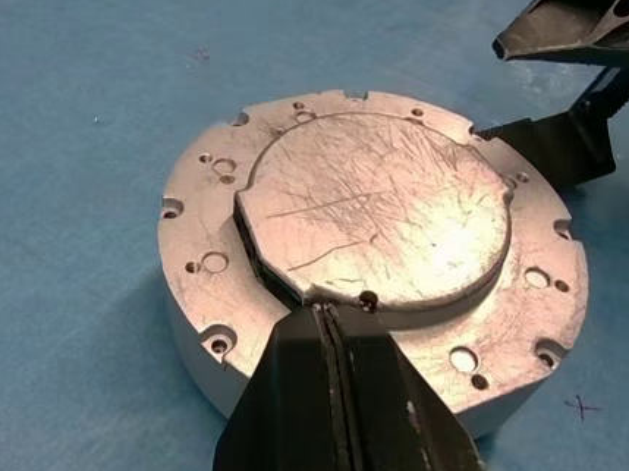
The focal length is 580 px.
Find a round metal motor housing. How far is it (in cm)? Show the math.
Location: (367, 201)
Edges: (159, 241), (587, 278)
Size in the image = √((587 − 159)² + (278 − 241)²) = 430 px
True size ≈ 9.1 cm
Depth = focal length × true size ÷ size in the image = 580 × 9.1 ÷ 430 = 12.3 cm
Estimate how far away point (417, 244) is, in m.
0.118
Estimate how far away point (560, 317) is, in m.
0.115
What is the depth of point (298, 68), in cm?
25.5
